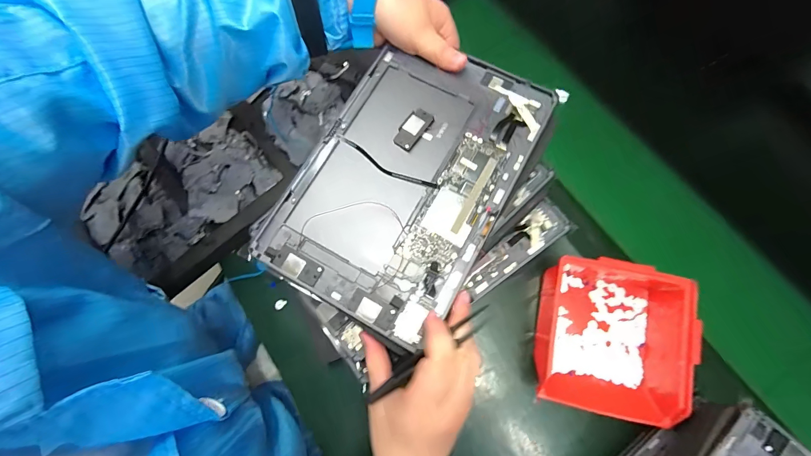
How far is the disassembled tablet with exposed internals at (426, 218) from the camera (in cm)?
29.9
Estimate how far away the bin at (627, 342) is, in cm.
33.6
